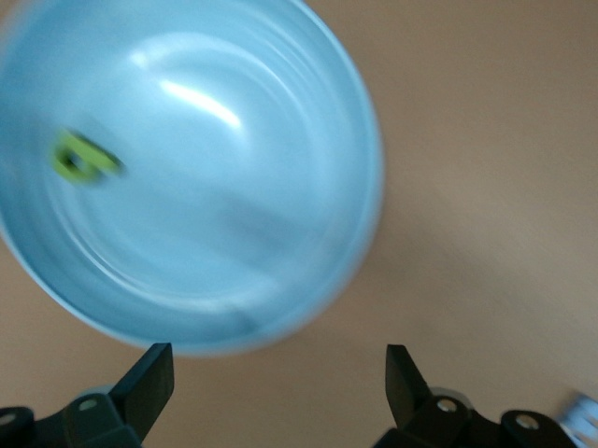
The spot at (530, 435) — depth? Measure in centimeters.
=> about 9.1 cm
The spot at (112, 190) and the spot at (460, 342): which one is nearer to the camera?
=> the spot at (112, 190)
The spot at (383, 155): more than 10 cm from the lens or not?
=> yes
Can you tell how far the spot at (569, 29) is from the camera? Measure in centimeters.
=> about 19.5 cm
